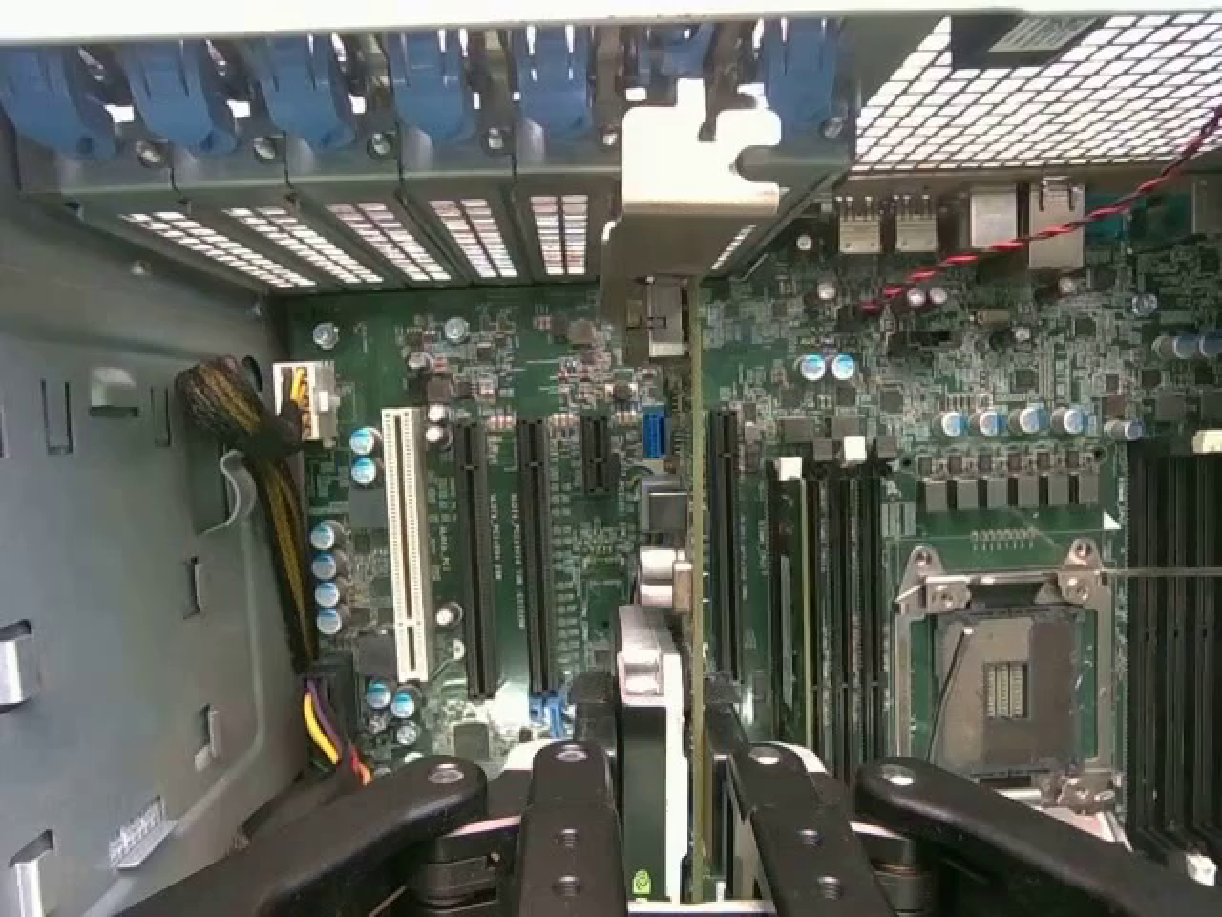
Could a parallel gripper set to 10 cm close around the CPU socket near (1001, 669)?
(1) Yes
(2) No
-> (1)
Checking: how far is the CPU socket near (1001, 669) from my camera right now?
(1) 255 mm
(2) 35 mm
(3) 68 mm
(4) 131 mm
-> (1)
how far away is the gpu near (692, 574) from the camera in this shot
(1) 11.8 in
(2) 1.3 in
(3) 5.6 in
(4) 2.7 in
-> (3)
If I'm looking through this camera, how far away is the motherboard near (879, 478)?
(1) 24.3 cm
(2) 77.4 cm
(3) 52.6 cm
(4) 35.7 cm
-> (1)
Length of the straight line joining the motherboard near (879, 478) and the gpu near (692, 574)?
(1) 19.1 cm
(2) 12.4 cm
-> (2)
